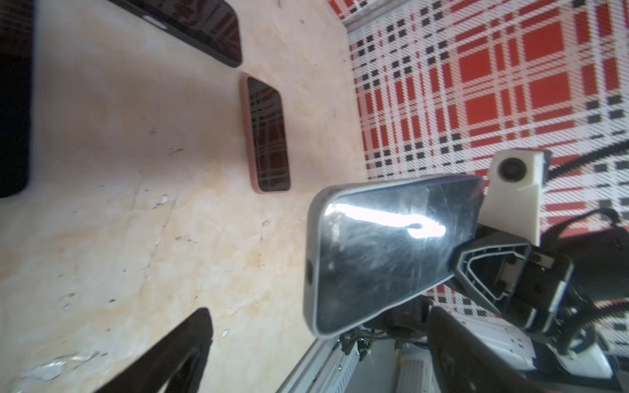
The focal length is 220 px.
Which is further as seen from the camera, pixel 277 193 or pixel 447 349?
pixel 277 193

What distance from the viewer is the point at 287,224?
34.2cm

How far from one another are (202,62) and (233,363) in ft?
1.016

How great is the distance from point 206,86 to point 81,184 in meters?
0.147

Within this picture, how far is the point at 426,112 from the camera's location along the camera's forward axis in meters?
0.686

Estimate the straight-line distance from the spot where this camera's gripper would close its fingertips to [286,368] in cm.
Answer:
27.4

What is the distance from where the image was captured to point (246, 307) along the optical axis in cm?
26.0

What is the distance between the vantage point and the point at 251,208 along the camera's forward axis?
284mm

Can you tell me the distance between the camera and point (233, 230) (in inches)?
10.07

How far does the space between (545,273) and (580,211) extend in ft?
1.890

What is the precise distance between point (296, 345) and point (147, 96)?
0.340 m

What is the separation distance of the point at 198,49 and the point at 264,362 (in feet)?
1.143

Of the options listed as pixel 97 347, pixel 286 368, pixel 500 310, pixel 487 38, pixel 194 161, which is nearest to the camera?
pixel 97 347

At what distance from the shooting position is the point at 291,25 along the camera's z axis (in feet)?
1.386

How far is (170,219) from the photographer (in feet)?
0.655

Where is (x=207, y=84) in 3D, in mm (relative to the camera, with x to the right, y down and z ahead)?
(-126, -116, 250)

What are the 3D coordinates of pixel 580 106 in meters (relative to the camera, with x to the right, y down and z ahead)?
(0.622, -0.196, 0.527)

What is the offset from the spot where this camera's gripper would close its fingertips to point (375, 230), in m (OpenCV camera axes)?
(0.028, -0.035, 0.015)

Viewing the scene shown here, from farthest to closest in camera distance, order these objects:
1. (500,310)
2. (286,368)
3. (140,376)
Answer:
(286,368) > (500,310) > (140,376)

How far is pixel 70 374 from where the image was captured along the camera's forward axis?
14.0 centimetres

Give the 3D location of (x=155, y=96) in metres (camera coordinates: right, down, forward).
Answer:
(-0.149, -0.083, 0.201)

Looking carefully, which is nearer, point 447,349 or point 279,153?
point 447,349

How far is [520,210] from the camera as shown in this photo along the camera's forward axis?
0.204 meters

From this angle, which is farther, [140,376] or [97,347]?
[97,347]

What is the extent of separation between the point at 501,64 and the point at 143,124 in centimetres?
79.7

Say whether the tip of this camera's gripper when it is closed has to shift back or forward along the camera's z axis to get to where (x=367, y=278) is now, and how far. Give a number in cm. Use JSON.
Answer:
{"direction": "forward", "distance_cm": 1.8}

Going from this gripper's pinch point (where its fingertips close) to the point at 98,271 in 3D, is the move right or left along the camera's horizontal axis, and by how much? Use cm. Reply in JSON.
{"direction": "left", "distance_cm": 15.5}
